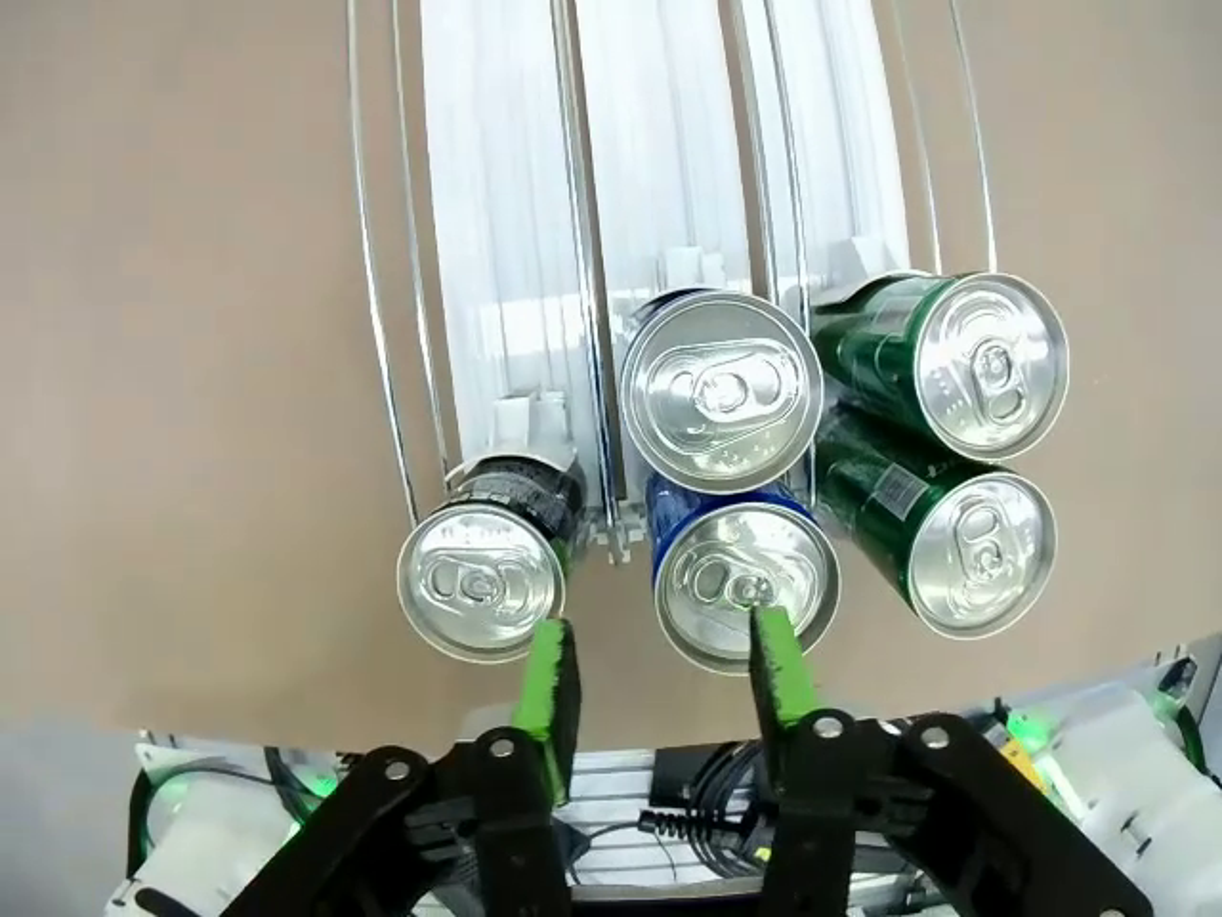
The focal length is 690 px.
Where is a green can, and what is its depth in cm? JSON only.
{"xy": [957, 358], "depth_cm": 16.4}
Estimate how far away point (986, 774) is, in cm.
8.6
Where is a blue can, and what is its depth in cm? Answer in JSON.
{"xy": [732, 553], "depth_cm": 17.8}
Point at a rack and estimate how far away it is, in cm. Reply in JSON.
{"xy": [631, 151], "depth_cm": 28.1}
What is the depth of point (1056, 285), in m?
0.292
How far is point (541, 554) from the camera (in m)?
0.197
